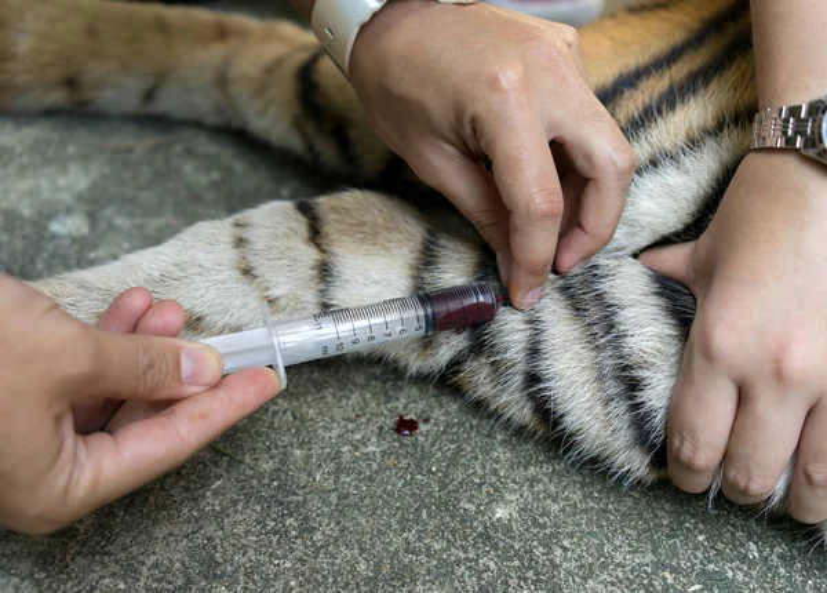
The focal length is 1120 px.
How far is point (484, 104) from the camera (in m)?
0.350
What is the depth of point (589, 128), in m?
0.353
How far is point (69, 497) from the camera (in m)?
0.305
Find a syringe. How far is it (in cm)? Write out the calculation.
Pixel: (356, 327)
Opposite edges: (201, 341), (502, 299)
Size in the image = √((502 - 201)² + (341 - 299)²) = 304 px
Real size ≈ 10.3 cm
Depth = focal length · real size / size in the image = 1120 · 10.3 / 304 = 37.9 cm
